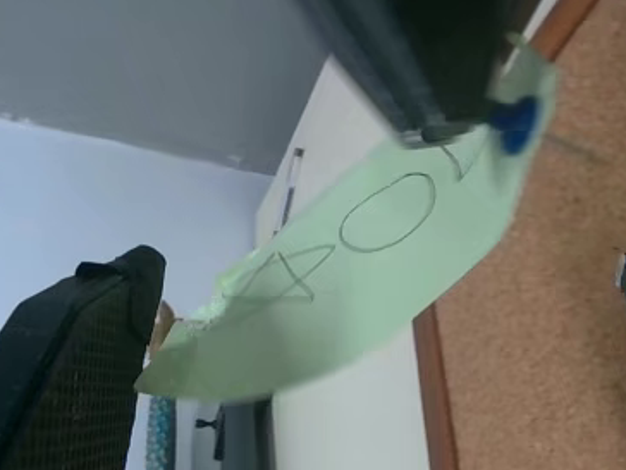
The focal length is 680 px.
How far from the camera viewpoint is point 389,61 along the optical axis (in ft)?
0.233

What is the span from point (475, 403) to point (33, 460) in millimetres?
194

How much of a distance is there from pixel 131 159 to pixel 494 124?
0.790m

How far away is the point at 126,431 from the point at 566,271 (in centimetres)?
14.9

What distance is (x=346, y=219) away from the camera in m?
0.112

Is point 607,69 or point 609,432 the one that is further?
point 607,69

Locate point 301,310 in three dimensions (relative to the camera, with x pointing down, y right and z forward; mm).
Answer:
(12, -2, 108)

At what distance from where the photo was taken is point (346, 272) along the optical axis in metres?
0.109

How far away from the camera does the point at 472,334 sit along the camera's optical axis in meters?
0.247

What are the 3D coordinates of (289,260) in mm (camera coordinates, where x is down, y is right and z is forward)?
(4, -4, 112)

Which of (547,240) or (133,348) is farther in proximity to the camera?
(547,240)

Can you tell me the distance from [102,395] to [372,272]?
0.045m

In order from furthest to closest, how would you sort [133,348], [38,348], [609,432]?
1. [609,432]
2. [133,348]
3. [38,348]

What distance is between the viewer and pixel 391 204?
0.109 metres

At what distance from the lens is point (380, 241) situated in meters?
0.108

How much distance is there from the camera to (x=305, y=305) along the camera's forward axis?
0.108 meters

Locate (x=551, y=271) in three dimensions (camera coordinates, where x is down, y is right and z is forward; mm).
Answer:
(11, 74, 207)

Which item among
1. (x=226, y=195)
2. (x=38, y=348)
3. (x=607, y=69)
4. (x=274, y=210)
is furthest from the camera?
(x=226, y=195)

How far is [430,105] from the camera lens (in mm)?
72

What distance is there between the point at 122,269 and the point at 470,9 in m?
0.056

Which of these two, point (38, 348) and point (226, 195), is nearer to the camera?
point (38, 348)

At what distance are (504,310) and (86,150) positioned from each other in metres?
0.680

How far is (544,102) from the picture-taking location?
0.077m
